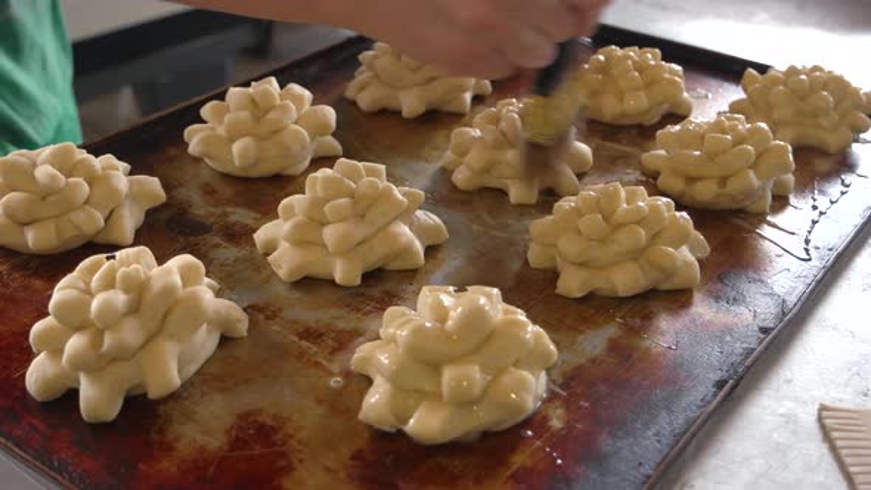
the raw dough pastry seen at (129, 329) overall length:
9.5 cm
the raw dough pastry seen at (129, 329) depth from viewpoint:
60.1 cm
